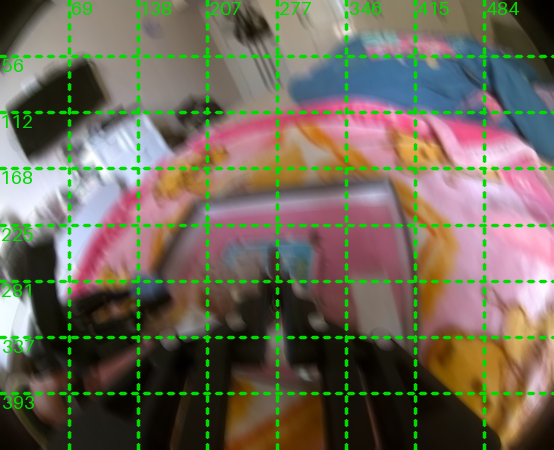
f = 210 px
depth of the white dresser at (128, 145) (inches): 43.3
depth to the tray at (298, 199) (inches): 11.3
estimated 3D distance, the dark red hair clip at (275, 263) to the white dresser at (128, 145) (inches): 59.1
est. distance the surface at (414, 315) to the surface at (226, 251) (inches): 9.3
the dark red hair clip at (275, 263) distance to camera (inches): 4.8
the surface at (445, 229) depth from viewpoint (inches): 7.2
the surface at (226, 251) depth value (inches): 11.2
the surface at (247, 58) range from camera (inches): 94.2
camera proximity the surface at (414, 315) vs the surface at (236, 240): surface at (414, 315)
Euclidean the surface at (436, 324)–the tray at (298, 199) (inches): 9.0
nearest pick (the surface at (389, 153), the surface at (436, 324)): surface at (436, 324)
